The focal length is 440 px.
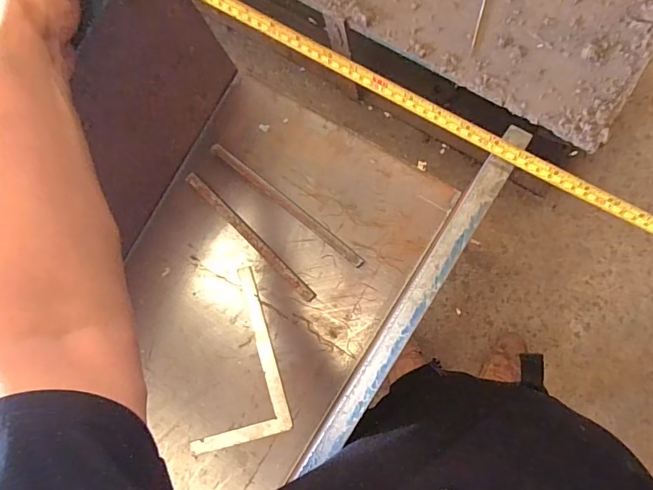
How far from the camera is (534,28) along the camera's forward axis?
1033 mm

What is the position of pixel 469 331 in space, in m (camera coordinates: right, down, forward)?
(0.454, 0.277, 1.341)

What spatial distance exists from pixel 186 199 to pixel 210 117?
121mm

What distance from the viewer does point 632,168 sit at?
1.327m

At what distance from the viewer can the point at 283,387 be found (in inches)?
23.05

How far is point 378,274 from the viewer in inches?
23.27

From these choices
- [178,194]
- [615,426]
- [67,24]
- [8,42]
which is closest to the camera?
[8,42]

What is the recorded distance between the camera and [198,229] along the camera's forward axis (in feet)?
2.087

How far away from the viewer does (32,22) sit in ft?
1.202

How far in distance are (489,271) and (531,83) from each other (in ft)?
1.867

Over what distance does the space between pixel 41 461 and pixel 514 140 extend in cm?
37.9

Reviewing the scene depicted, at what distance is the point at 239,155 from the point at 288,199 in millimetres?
92

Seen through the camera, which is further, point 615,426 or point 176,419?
point 615,426

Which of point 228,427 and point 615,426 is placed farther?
point 615,426

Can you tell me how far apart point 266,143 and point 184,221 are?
6.24 inches

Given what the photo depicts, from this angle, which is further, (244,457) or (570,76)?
(570,76)

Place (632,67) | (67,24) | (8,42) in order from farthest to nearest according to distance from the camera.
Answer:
(632,67), (67,24), (8,42)

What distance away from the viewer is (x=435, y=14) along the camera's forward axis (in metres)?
1.083

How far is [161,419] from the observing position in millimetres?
604

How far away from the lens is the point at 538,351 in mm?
1300

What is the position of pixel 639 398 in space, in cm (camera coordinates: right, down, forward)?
(95.6, 46.9, 124.1)

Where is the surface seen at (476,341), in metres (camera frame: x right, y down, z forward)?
(0.475, 0.306, 1.330)

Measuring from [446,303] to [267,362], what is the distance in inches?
34.99
